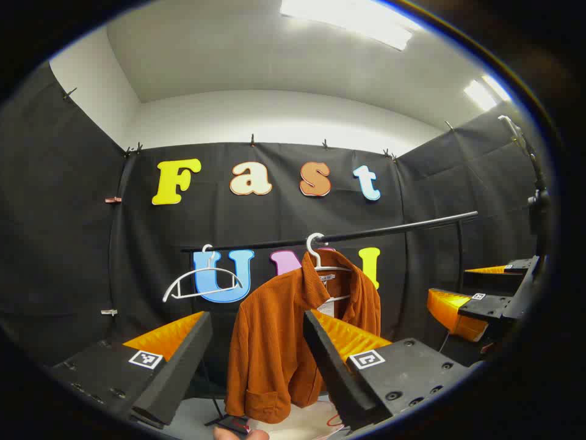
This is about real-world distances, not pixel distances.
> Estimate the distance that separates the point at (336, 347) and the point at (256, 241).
Roughly 95.3 centimetres in a straight line.
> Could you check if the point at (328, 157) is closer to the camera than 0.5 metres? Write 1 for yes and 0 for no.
0
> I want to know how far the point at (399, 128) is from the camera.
The depth is 227.9 centimetres.
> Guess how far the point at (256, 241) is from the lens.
It's 101.3 centimetres away.
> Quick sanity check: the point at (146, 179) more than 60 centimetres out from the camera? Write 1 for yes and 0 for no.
1
